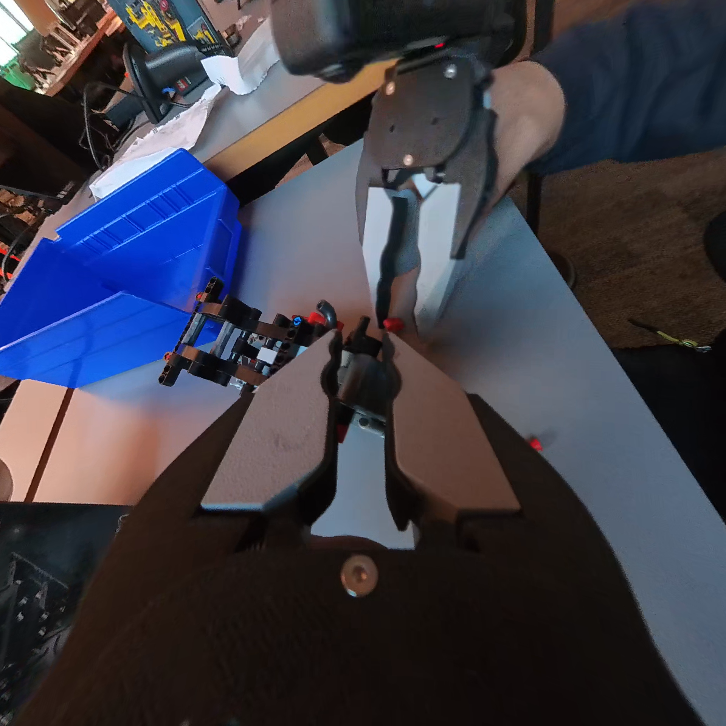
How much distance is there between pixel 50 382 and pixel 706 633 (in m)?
0.611

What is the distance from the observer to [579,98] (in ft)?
0.621

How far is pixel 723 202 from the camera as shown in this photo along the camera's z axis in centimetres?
82.9

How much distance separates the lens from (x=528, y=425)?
0.595ft

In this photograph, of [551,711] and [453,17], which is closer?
[551,711]

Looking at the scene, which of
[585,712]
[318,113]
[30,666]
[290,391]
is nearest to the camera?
[585,712]

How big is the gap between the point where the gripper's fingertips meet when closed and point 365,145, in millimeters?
144

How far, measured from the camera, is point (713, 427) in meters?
0.226

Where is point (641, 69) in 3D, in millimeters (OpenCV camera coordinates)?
(168, -177, 184)

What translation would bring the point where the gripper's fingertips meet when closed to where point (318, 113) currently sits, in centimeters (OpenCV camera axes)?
(-5.2, -28.4, 21.2)

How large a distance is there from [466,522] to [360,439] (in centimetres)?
16.3

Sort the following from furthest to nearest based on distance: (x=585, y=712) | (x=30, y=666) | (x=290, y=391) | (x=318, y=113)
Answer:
1. (x=318, y=113)
2. (x=30, y=666)
3. (x=290, y=391)
4. (x=585, y=712)

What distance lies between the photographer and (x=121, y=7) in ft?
1.566

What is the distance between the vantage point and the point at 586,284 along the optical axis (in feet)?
2.919

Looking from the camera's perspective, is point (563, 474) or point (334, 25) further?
point (563, 474)

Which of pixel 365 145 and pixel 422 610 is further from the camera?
pixel 365 145

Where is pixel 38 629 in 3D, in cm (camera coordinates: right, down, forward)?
(-20.0, 16.4, 18.7)

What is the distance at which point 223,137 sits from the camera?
39.9cm

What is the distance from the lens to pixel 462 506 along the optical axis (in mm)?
64

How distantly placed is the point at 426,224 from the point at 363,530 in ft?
0.647

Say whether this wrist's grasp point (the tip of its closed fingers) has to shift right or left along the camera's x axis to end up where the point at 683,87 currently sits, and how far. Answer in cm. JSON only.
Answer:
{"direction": "right", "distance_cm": 19.8}

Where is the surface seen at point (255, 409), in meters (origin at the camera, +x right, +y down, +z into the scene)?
(-0.031, 0.013, 0.088)

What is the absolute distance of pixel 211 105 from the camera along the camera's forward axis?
0.434m

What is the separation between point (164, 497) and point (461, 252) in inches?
7.25

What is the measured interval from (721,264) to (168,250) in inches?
23.77

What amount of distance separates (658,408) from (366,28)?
12.46 inches

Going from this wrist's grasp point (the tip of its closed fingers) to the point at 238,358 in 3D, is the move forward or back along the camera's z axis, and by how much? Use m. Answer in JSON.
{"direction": "forward", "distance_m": 0.052}
